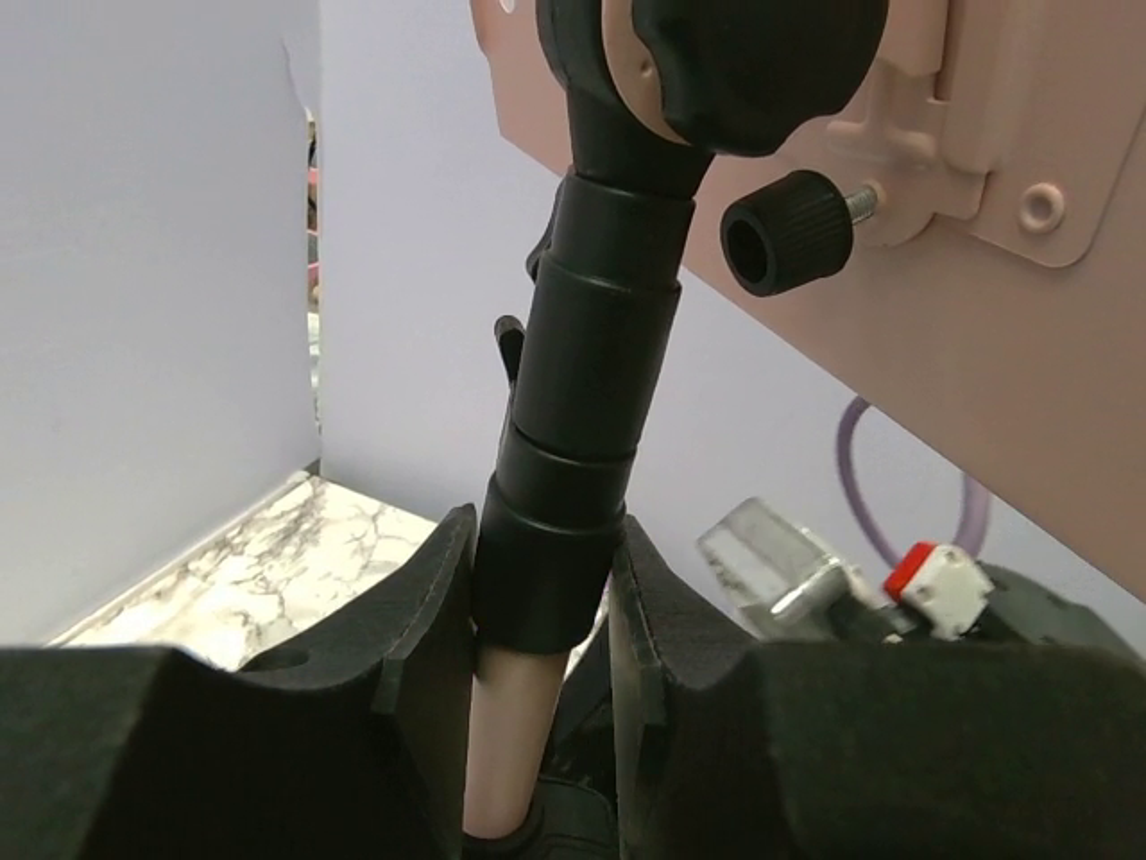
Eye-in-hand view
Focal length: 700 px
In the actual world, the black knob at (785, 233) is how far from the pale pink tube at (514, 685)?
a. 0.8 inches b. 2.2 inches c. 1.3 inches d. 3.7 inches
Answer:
d.
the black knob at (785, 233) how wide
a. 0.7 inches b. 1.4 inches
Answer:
a.
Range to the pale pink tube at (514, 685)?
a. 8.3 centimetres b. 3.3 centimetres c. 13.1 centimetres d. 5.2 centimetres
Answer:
c.
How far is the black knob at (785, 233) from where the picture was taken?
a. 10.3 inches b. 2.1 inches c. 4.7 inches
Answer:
c.
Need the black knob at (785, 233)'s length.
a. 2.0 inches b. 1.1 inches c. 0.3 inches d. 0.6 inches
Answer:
b.
